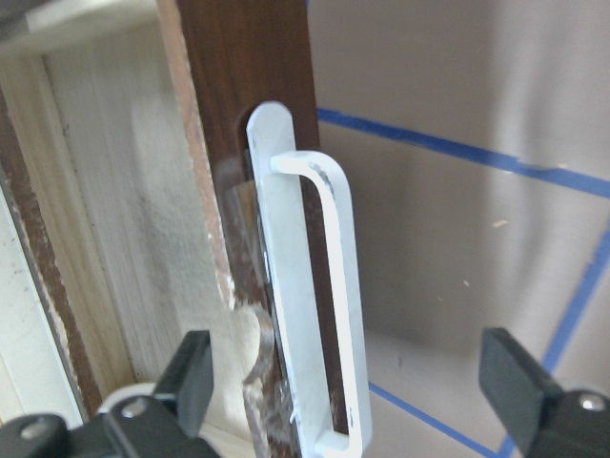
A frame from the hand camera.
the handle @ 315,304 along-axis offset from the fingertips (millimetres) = 39
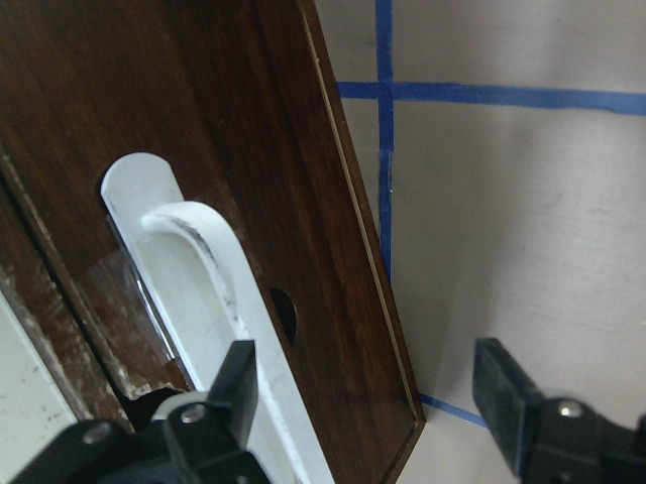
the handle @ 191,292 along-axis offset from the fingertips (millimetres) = 26
